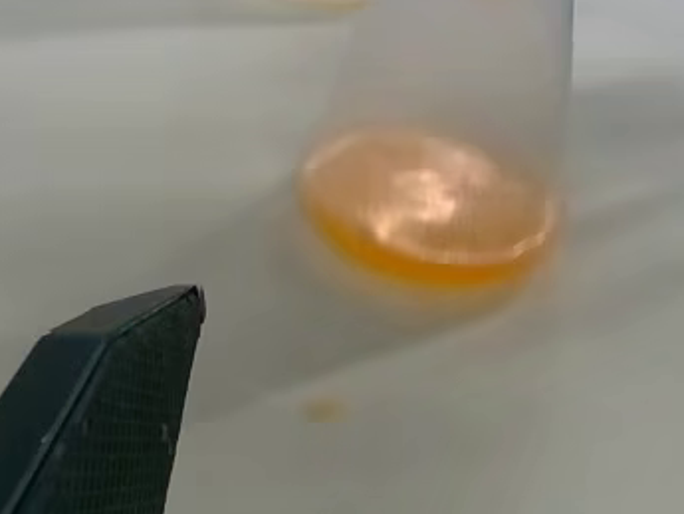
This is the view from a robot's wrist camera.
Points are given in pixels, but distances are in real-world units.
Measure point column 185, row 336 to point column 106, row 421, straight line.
28 mm.
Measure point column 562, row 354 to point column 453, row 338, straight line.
33 mm.
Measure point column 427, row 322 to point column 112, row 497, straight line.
163 mm.
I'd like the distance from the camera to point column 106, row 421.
73 mm.
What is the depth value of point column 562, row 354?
226 mm.
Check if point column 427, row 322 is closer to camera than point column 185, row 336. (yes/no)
No.
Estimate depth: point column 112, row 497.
73 mm.
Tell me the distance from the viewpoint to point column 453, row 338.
226 mm.
